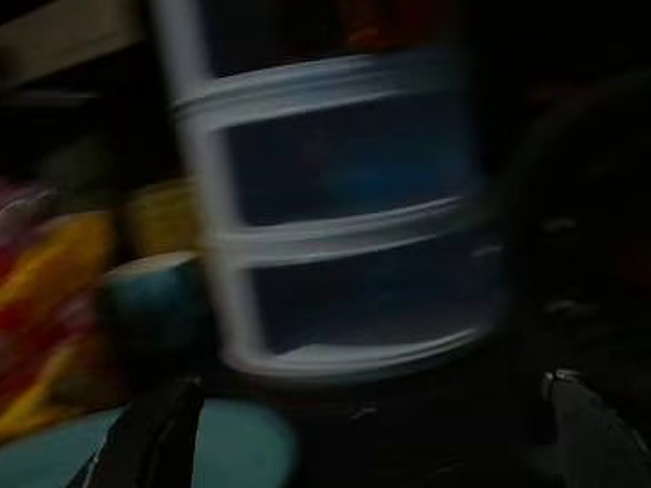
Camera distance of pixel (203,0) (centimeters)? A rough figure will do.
52 cm.
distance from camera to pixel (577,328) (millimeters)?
316 mm.
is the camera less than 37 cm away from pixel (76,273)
No.
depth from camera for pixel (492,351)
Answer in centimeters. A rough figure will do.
53 cm.
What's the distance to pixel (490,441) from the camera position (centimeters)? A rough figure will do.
38 cm.
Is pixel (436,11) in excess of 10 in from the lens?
Yes.
